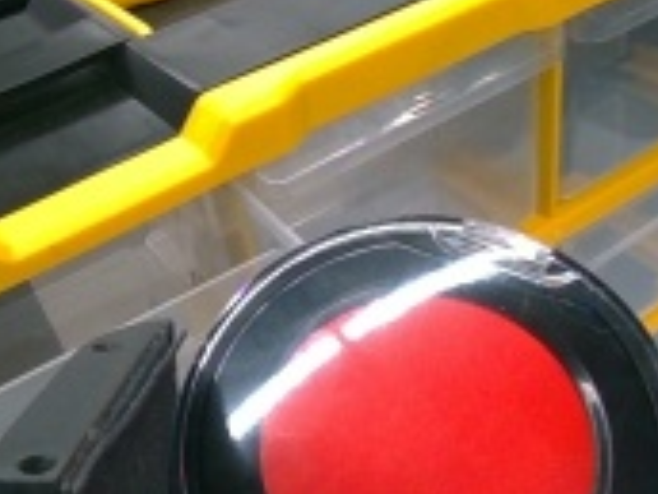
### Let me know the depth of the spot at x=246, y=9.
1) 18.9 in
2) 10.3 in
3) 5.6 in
2

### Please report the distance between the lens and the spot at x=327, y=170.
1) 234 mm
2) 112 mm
1

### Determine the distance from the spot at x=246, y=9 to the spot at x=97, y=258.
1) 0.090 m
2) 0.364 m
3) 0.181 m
1

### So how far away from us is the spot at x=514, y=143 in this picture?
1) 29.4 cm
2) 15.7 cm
1

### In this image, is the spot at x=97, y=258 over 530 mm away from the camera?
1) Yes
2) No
2

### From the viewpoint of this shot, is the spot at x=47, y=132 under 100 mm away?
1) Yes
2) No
2

